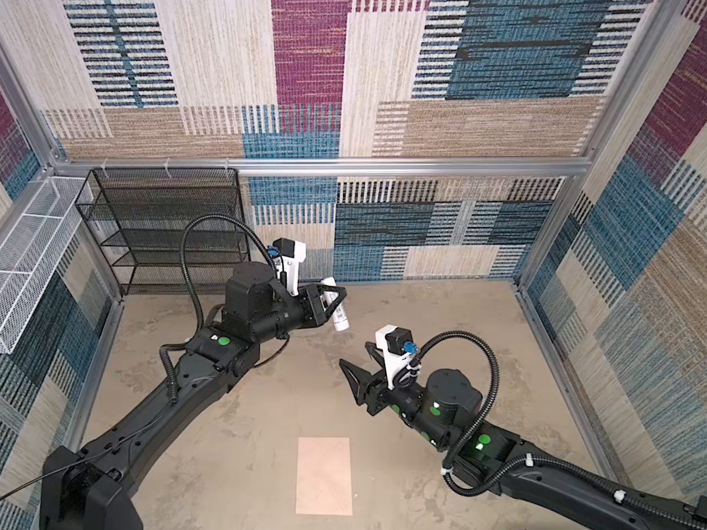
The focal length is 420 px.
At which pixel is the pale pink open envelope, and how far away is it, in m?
(323, 479), 0.882 m
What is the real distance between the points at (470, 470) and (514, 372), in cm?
56.4
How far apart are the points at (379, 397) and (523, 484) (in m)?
0.217
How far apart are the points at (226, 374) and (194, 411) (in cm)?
6.1
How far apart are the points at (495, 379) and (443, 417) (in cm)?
8.3
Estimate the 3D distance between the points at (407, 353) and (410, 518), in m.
0.408
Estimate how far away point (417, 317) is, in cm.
115.2
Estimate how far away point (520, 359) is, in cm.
106.2
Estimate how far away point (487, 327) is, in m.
1.124
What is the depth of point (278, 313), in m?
0.641
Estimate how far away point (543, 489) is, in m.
0.508
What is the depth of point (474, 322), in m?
1.139
